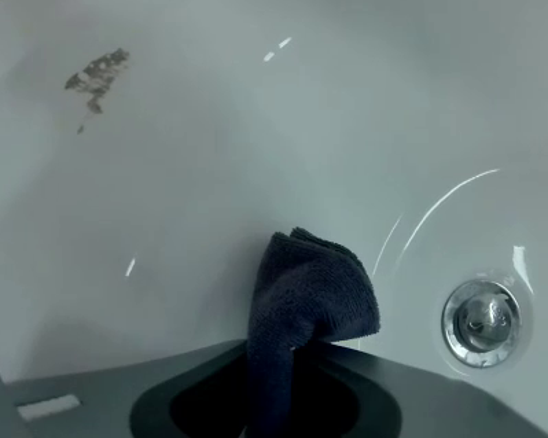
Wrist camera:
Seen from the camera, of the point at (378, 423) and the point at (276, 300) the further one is the point at (276, 300).
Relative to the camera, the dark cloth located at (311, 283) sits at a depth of 0.07 metres.
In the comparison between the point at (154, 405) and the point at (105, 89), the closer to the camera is the point at (154, 405).
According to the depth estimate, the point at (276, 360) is 0.06 metres from the camera.
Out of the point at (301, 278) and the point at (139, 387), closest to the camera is the point at (139, 387).
